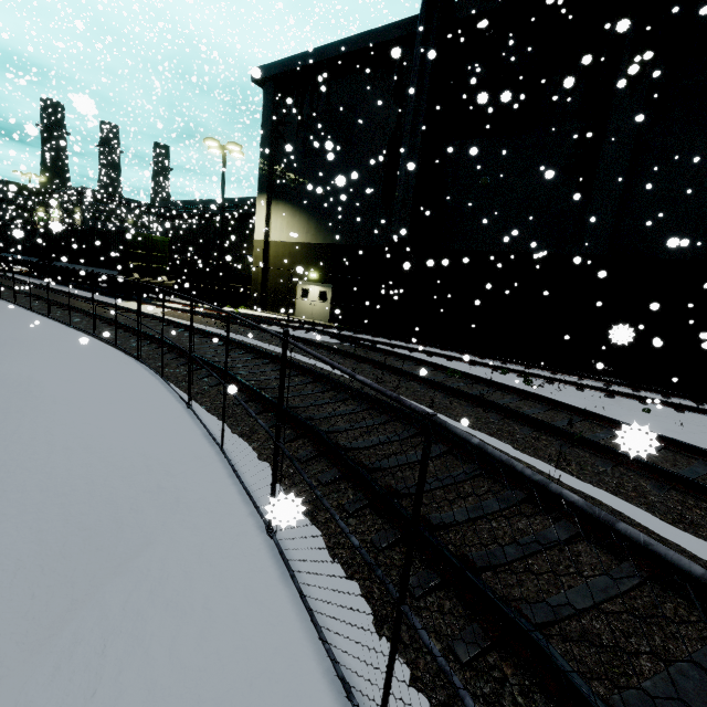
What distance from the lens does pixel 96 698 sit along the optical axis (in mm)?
2168

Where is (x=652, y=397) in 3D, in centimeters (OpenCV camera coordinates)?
(1023, 149, 1210)

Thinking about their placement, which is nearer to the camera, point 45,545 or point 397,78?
point 45,545

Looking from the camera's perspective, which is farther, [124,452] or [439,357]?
[439,357]

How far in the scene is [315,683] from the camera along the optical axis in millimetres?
2379

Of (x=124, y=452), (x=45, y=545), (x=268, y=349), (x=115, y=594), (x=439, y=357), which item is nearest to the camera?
(x=115, y=594)

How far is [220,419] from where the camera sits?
642 centimetres

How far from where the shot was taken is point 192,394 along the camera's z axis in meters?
7.46

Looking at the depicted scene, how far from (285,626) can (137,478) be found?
9.25 ft

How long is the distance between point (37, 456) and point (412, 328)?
56.1 feet

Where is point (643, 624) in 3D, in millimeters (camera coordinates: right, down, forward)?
(2498, 2336, 3045)

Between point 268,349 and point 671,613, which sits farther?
point 268,349

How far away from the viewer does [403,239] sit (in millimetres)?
17703

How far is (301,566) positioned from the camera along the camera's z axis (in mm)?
3330

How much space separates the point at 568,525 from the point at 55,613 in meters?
5.13

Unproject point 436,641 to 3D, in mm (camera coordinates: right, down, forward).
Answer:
(640, 2208, 2713)

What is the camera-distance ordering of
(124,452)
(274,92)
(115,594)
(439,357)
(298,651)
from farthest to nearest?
(274,92)
(439,357)
(124,452)
(115,594)
(298,651)

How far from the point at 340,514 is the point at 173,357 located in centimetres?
759

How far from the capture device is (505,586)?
3273 millimetres

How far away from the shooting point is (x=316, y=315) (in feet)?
77.5

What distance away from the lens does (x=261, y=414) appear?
6.59 meters

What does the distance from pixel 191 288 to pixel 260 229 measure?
10091mm

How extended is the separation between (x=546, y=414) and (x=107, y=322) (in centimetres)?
1510
